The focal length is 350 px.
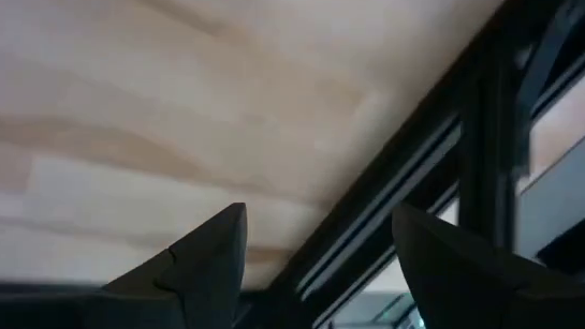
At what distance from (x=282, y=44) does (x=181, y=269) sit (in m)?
0.118

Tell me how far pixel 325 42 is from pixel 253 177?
8.7cm

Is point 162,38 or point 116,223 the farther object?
point 116,223

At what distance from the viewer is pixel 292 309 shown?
0.254m

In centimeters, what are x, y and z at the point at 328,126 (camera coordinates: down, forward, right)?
(-2.1, 19.6, 2.1)

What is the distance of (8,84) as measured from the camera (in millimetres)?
132

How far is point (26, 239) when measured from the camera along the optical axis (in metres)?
0.185

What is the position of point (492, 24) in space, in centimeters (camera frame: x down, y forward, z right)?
(-7.4, 17.8, 10.5)

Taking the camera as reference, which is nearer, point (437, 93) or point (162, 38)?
point (162, 38)

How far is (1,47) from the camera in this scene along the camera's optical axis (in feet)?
0.406

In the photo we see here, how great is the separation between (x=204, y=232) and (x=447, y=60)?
0.168 m

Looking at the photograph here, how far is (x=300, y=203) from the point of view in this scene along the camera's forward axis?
23.3 centimetres

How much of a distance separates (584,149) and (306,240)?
251 millimetres

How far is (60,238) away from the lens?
191 millimetres

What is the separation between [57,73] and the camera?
0.443 ft

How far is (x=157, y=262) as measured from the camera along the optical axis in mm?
67

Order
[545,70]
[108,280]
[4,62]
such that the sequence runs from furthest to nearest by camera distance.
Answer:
[108,280] → [545,70] → [4,62]
